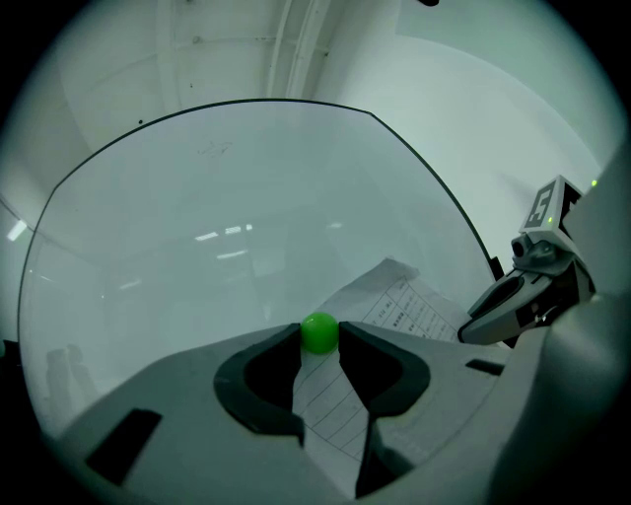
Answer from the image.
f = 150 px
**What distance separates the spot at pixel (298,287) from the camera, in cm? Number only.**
12.0

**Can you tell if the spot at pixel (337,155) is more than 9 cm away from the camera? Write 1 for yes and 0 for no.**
1

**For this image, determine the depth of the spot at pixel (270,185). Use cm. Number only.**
16.0

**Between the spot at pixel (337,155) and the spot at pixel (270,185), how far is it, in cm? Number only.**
13.1

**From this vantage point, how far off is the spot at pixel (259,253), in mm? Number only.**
125

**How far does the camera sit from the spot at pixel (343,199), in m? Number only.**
0.173

